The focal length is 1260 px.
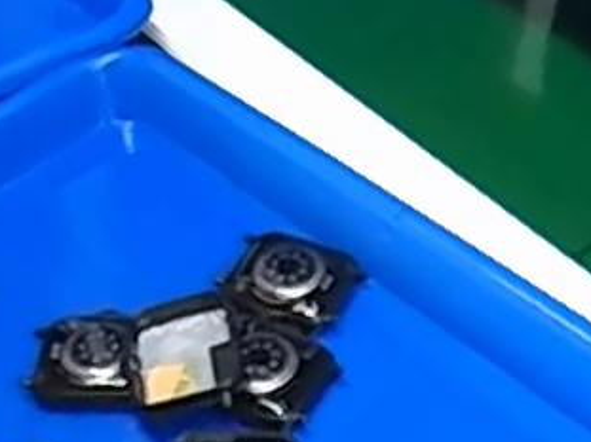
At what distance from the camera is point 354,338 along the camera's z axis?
43.4cm

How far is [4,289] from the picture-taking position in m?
0.489

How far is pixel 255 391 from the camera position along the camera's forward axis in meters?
0.407

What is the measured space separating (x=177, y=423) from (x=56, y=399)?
0.047 m

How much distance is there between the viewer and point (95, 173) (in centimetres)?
51.8

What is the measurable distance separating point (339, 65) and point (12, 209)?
59.7 centimetres

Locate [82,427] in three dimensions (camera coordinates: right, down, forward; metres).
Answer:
(-0.070, 0.069, 0.419)

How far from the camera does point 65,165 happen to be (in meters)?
0.513

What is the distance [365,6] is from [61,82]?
1.814 ft

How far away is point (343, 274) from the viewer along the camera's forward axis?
444 mm

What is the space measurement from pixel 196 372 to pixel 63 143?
0.452ft

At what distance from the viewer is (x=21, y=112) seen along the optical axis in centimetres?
50.6

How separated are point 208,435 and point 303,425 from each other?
31 millimetres

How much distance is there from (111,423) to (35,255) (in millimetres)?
106

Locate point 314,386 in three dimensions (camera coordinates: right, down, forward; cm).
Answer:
(0.6, 5.4, 41.4)

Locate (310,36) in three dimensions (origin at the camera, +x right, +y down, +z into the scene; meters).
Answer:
(0.013, -0.152, 1.042)

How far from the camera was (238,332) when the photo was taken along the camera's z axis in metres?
0.424

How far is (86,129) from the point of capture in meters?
0.514
